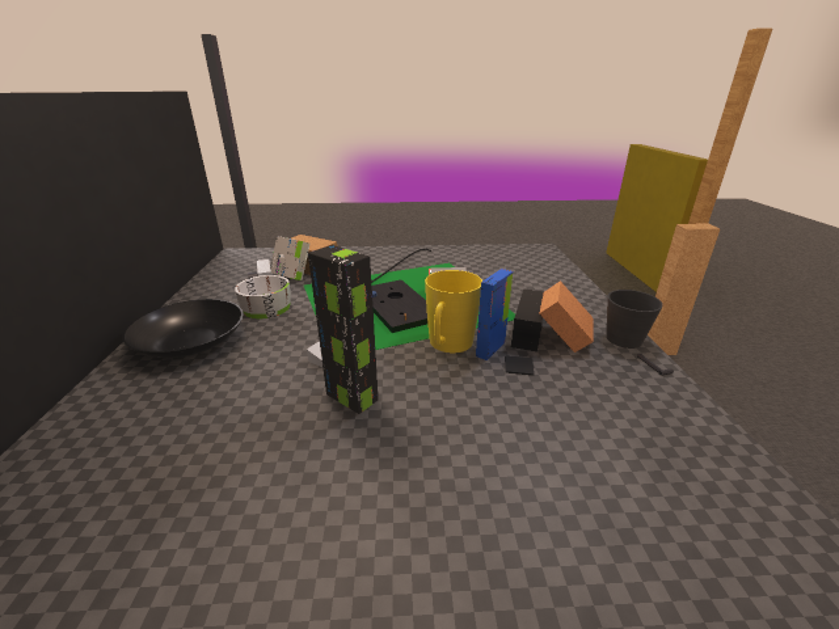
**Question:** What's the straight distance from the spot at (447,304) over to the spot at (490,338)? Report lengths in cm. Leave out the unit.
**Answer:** 9.5

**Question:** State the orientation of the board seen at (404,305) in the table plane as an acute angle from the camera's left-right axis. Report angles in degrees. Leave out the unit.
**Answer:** 63

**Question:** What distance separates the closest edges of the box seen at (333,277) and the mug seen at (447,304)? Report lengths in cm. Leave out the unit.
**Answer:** 13.1

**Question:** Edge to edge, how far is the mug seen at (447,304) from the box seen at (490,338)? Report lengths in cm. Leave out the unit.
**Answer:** 1.2

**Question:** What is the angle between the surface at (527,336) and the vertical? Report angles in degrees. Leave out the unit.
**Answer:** 0

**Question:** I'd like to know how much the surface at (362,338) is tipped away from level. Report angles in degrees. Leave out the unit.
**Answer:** 90

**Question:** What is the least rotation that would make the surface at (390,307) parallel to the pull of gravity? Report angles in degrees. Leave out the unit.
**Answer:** 90

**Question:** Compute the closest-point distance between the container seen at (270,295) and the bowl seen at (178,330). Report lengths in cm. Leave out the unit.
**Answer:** 1.6

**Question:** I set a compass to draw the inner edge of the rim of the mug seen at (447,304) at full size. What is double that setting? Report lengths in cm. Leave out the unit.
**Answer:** 9.4

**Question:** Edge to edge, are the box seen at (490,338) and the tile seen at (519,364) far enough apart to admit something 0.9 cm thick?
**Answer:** yep

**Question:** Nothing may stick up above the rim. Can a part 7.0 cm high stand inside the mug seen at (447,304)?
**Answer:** yep

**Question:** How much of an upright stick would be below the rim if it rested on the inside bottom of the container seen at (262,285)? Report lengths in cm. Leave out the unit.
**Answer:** 4.9

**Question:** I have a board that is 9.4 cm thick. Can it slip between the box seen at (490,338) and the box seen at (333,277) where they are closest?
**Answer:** yep

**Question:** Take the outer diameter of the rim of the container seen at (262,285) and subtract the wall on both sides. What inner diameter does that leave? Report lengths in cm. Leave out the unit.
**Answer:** 9.7

